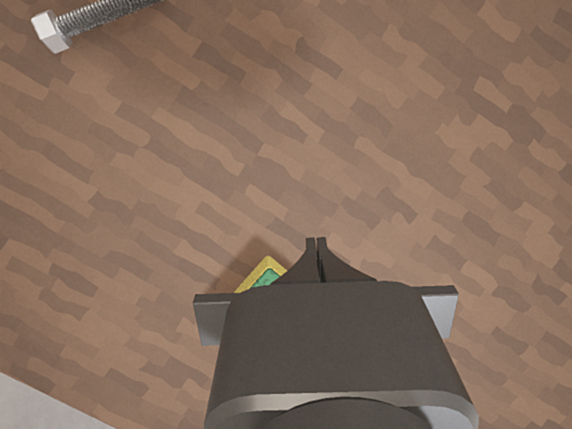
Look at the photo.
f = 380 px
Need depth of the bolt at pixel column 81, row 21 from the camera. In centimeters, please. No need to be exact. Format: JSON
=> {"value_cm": 28}
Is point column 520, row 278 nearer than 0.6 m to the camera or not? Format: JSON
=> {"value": true}
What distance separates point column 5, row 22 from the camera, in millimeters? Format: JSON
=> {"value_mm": 288}
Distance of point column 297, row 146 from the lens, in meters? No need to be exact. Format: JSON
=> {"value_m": 0.32}
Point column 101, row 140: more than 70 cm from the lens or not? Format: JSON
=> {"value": false}
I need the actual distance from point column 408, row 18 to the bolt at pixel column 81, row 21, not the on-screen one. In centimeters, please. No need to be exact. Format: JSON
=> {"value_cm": 25}
